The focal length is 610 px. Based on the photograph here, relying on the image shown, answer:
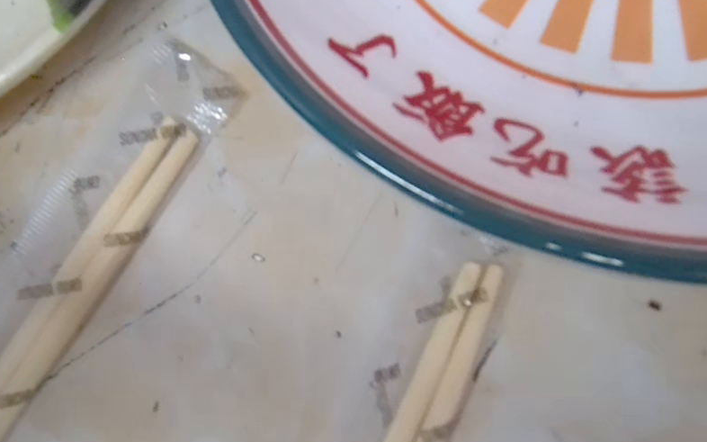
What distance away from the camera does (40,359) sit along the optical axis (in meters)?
0.12

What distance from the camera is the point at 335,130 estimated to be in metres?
0.11

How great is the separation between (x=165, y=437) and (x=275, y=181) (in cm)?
5.7

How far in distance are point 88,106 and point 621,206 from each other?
114mm

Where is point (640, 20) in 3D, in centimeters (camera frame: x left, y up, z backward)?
(-5.7, 3.6, -13.8)

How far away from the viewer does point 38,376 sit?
0.12 metres

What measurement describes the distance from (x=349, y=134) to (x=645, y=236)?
0.05 m

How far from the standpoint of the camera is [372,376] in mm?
120

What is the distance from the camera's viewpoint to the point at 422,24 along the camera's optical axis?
0.456 ft

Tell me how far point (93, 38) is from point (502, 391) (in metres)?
0.12

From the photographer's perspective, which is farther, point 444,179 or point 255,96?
point 255,96

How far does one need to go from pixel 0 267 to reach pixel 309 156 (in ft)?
0.24

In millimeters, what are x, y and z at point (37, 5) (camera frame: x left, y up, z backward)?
(78, 48, -149)

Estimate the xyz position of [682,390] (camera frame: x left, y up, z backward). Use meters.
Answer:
(-0.061, -0.030, -0.118)

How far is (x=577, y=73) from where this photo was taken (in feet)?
0.44

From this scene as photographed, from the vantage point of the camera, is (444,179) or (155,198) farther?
(155,198)

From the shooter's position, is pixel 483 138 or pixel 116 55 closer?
pixel 483 138

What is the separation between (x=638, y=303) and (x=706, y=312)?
1.2 cm

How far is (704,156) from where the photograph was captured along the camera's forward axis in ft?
0.40

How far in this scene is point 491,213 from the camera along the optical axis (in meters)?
0.10

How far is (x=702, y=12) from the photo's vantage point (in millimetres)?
138
